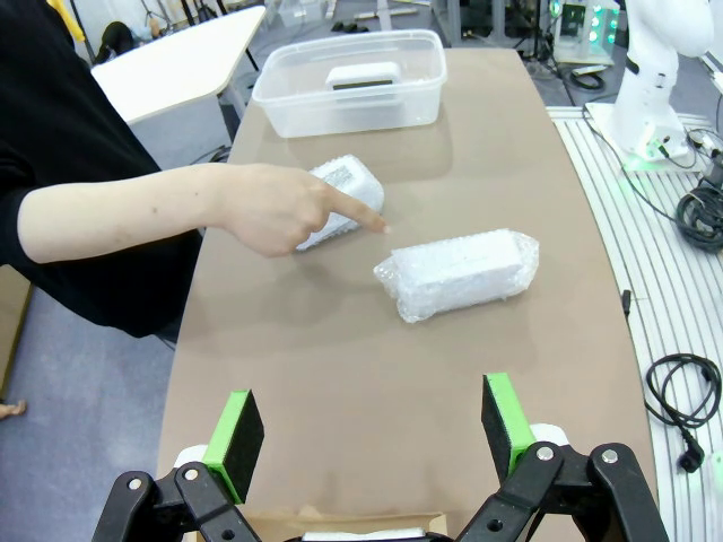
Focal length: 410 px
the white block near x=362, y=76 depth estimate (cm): 67.1
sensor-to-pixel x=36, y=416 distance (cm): 150.1
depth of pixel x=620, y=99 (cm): 69.6
